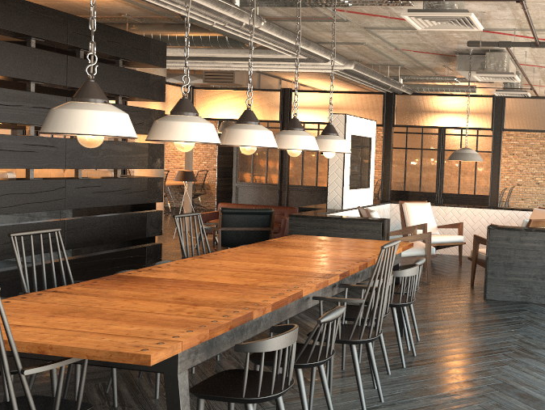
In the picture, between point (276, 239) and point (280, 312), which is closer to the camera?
point (280, 312)

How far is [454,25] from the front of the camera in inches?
223

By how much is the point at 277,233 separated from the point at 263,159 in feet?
9.52

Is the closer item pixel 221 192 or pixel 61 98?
pixel 61 98

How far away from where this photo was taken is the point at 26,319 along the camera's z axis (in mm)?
3166

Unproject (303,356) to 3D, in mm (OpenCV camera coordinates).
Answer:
(169, 795, 3627)

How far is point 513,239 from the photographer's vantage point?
705 cm

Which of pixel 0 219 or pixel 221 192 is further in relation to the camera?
pixel 221 192

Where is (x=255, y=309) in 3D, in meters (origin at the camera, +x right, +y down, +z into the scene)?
(-0.06, 0.49, 3.29)

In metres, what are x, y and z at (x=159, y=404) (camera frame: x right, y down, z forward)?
(-0.63, 1.19, 4.35)

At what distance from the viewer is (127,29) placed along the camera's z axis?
8.77 metres

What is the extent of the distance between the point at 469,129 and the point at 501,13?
15.9ft

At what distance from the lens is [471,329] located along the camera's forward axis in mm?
5914

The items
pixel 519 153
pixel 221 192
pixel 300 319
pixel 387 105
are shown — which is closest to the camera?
pixel 300 319

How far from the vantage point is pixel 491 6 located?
6.39 meters

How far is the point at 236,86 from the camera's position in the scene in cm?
1297

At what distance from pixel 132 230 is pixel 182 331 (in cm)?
527

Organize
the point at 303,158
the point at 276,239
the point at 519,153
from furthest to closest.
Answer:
1. the point at 519,153
2. the point at 303,158
3. the point at 276,239

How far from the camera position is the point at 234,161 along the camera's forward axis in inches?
569

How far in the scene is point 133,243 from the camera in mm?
8165

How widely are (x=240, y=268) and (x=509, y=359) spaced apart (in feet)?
7.22

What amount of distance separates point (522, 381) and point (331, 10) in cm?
455

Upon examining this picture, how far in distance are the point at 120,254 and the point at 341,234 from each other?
2.34 m
